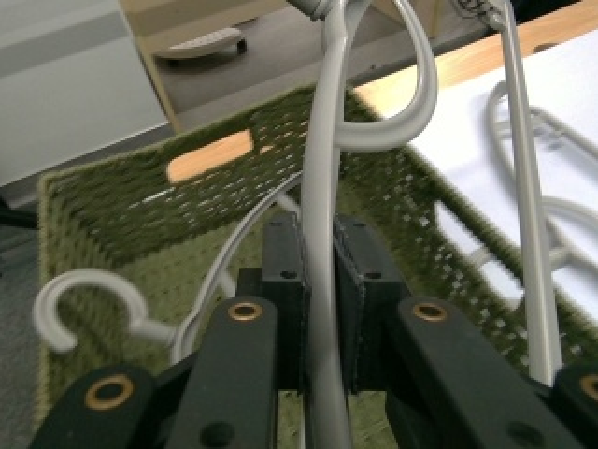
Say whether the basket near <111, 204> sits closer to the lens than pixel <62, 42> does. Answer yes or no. yes
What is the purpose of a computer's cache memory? Cache memory stores frequently used data close to the processor so that it may be accessed more quickly.
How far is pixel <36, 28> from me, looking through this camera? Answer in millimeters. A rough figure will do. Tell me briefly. The distance between the lens and pixel <36, 28> is 1075 mm.
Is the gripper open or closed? The gripper is closed, with its fingers around a grey plastic hanger.
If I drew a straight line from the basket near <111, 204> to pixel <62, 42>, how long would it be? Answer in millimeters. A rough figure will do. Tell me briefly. The estimated distance from pixel <62, 42> to the basket near <111, 204> is 1072 mm.
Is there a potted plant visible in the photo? No, there is not.
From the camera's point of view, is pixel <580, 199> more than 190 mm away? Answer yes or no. yes
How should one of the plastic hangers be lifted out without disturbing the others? Grasp it firmly by its frame and lift it slowly, ensuring that its hook does not catch on another hanger or on the weave.
